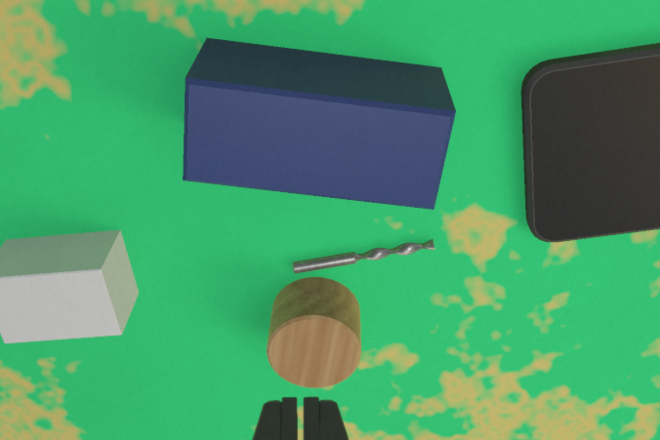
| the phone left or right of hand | Right |
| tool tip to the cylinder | 16 centimetres |
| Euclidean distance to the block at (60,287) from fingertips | 17 centimetres |
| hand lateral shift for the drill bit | 2 centimetres right |
